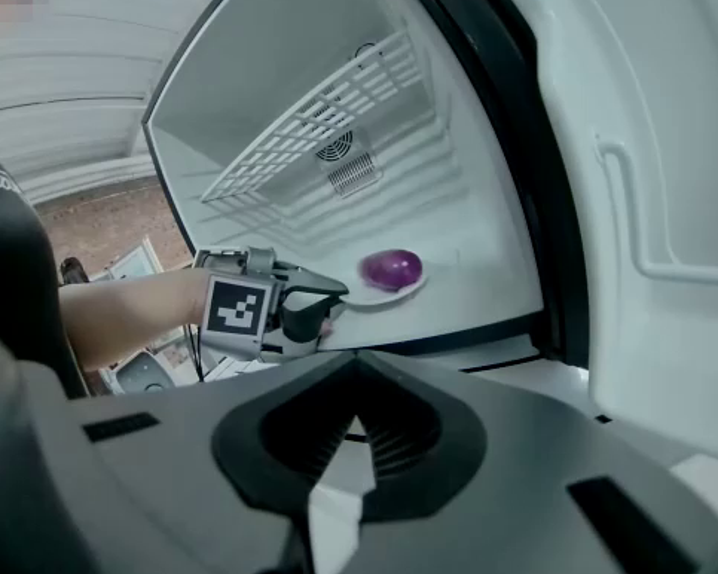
Q: How far back from the lens is the surface at (440, 46)?
A: 0.089 m
Q: Distance of the surface at (186, 147) from the lens?
A: 0.273 m
Q: is the camera less than 0.07 m away from the surface at (480, 133)
Reply YES or NO.
A: NO
Q: So how far is the surface at (440, 46) from the surface at (376, 85)?
A: 0.144 m
Q: what is distance of the surface at (376, 85) to the camera
A: 0.200 m
Q: need distance the surface at (415, 371) to the surface at (480, 133)
A: 0.147 m
Q: Of the two, the surface at (415, 371) and the surface at (385, 197), which one is farther back?
A: the surface at (385, 197)
